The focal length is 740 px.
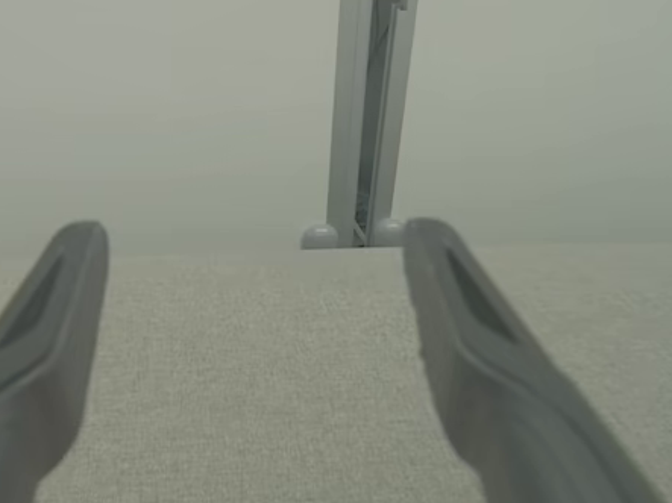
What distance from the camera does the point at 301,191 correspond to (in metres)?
0.782

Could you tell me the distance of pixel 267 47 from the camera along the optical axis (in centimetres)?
69.9

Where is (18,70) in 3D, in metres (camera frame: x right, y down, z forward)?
(-0.303, -0.175, 0.678)

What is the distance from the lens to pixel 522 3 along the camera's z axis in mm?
718

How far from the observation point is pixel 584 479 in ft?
0.229

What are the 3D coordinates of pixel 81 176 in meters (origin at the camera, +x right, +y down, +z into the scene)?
(-0.260, -0.078, 0.742)

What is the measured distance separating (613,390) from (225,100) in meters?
0.473

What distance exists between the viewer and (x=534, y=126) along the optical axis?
787 millimetres

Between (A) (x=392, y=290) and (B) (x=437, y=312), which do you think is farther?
(A) (x=392, y=290)

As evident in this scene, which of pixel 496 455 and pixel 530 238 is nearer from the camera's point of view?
pixel 496 455

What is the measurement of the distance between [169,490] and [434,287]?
0.245 m

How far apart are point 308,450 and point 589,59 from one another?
1.887ft

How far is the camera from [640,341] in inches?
16.51

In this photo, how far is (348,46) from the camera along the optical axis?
28.02 inches

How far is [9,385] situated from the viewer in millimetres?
76

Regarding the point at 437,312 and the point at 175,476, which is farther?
the point at 175,476

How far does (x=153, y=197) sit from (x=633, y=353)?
1.661 ft

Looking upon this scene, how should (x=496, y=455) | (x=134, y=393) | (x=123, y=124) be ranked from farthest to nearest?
(x=123, y=124) → (x=134, y=393) → (x=496, y=455)

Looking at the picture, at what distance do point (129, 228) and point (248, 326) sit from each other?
0.404 metres

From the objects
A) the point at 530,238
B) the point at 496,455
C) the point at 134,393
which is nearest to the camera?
the point at 496,455

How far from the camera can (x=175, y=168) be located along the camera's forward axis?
750 mm

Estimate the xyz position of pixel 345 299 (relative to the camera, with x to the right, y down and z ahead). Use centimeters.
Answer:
(0.6, 2.7, 44.9)

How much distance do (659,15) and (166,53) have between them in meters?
0.484
